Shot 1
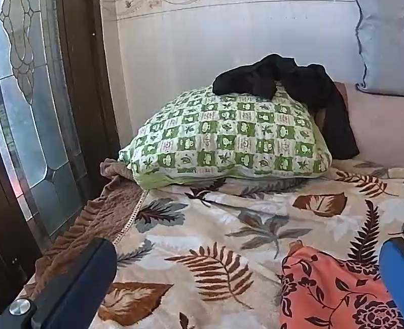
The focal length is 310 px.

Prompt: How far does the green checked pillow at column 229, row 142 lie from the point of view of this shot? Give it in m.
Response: Approximately 0.754 m.

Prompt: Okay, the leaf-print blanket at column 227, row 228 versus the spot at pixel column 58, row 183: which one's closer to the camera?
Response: The leaf-print blanket at column 227, row 228 is the nearer one.

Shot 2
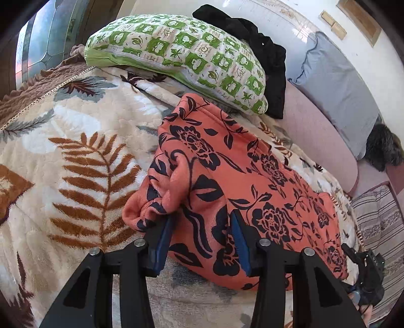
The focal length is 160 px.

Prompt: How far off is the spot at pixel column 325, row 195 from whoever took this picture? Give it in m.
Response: The spot at pixel column 325, row 195 sits about 0.349 m away.

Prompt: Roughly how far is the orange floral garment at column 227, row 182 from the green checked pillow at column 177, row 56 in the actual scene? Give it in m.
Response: I'd say 0.286 m.

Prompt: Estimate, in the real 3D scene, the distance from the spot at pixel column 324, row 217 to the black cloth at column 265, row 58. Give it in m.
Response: They're about 0.513 m apart.

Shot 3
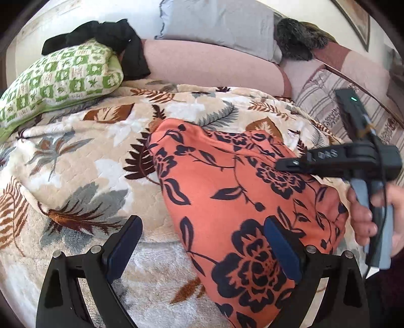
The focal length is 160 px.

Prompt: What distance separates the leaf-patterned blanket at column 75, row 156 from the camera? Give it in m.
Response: 0.205 m or so.

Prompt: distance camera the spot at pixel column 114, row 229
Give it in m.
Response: Depth: 0.135 m.

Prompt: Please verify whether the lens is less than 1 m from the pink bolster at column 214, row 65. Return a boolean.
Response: true

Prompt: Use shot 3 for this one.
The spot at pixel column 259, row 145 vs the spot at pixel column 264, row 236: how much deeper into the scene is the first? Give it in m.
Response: Depth difference is 0.120 m.

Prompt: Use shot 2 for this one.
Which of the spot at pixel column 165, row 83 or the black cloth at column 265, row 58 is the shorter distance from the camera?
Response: Looks like the spot at pixel column 165, row 83.

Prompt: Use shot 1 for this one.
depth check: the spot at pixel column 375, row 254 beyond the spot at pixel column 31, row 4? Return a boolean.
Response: false

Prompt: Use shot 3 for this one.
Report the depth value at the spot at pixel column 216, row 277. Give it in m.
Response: 0.098 m or so.

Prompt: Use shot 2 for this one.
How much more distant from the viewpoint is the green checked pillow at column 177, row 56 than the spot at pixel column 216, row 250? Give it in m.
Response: The green checked pillow at column 177, row 56 sits 0.149 m further back.

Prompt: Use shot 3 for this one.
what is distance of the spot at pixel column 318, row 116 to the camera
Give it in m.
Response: It's roughly 0.534 m from the lens.

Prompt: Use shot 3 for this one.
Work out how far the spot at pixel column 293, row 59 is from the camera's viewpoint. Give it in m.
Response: Roughly 0.612 m from the viewpoint.

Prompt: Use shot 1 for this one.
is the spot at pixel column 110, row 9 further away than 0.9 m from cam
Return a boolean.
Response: true

